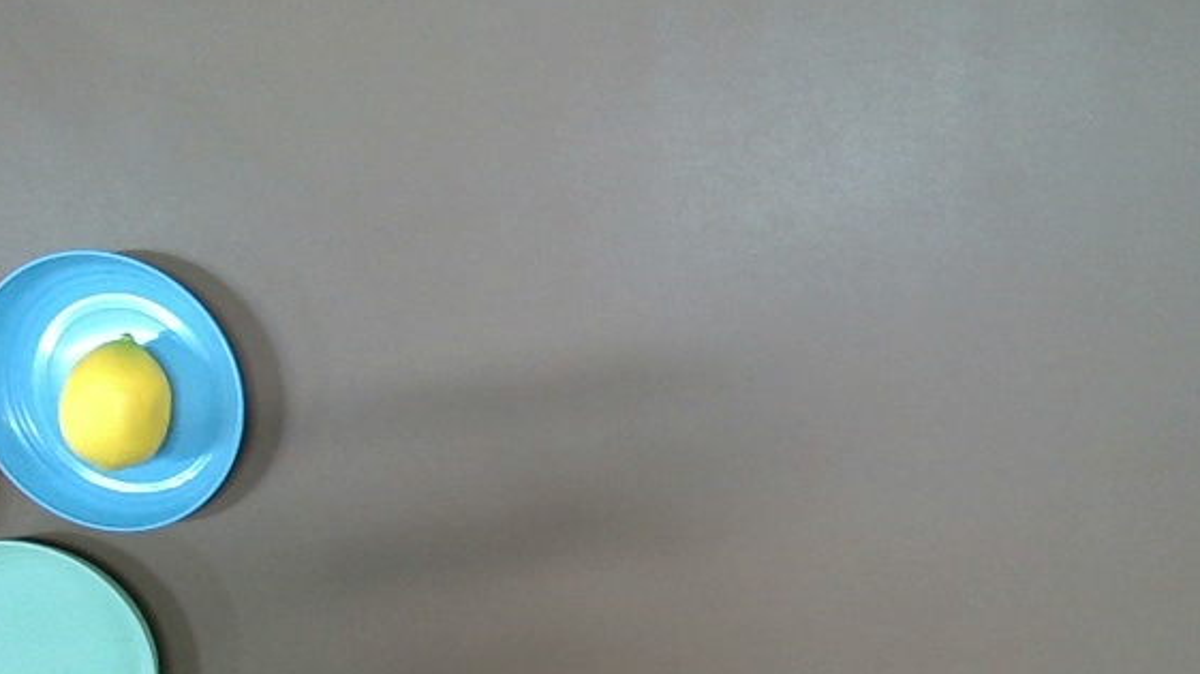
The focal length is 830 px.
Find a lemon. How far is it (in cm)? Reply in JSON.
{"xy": [116, 392], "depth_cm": 53.6}
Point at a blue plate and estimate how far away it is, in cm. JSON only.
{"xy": [69, 302], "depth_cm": 57.6}
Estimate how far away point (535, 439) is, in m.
0.59
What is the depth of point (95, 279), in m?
0.57
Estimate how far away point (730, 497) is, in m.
0.59
